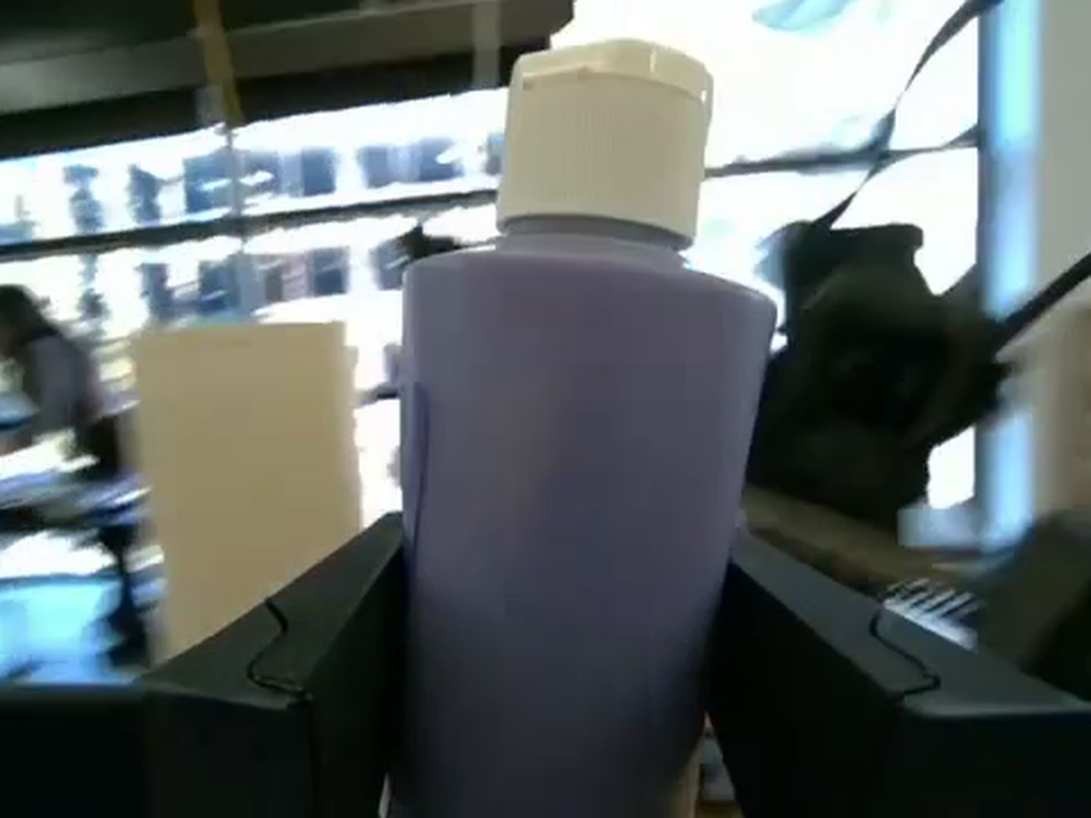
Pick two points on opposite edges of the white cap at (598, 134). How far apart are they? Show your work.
Real span: about 2.3 cm
Endpoints: (508, 128), (705, 143)
Apparent span = sqrt((705 - 508)^2 + (143 - 128)^2) = 198 px
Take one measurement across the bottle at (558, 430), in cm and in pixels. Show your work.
Real span: about 3.9 cm
Endpoints: (405, 426), (749, 435)
Apparent span = sqrt((749 - 405)^2 + (435 - 426)^2) = 344 px
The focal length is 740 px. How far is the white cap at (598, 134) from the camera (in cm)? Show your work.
Distance from the camera = focal length * real span / apparent span = 740 * 2.3 / 198 = 8.6 cm
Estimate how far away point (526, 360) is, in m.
0.077
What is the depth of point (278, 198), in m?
3.218
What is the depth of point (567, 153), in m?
0.081
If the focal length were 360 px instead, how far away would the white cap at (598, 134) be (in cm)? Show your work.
Distance from the camera = focal length * real span / apparent span = 360 * 2.3 / 198 = 4.2 cm
